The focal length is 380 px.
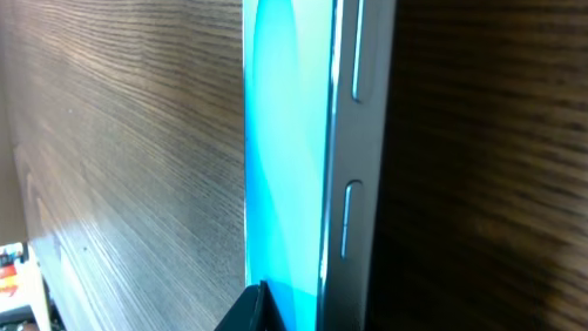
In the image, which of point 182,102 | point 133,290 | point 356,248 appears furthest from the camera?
point 133,290

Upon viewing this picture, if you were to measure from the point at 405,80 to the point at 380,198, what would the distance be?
0.027 m

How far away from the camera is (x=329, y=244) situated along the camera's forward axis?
2.37 inches

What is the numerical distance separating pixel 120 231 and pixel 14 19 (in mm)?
322

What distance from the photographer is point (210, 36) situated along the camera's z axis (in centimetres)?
12.9

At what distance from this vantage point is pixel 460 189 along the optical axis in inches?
2.85

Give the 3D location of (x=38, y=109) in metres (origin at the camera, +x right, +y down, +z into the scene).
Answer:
(-0.269, -0.059, 0.402)

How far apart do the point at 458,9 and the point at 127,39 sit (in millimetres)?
164

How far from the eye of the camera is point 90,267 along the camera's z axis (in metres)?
0.337

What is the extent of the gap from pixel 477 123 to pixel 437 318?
4.3 centimetres

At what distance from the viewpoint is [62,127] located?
1.063 ft

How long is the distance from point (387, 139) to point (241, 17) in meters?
0.062

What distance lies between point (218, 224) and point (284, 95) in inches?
3.41

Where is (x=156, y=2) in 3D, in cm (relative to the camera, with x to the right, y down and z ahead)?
(-5.6, -6.6, 15.5)

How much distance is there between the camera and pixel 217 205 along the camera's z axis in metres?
0.146

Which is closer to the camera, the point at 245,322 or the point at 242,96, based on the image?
the point at 245,322

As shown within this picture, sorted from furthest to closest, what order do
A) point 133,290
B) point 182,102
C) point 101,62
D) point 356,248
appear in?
point 133,290 → point 101,62 → point 182,102 → point 356,248

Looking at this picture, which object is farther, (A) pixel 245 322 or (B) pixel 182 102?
(B) pixel 182 102

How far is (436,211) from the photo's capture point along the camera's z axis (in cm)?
7.7

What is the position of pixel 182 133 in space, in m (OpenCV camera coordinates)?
(-0.046, -0.013, 0.157)

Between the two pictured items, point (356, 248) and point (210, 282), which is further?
point (210, 282)

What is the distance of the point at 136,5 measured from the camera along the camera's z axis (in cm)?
16.9

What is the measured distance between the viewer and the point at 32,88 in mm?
404
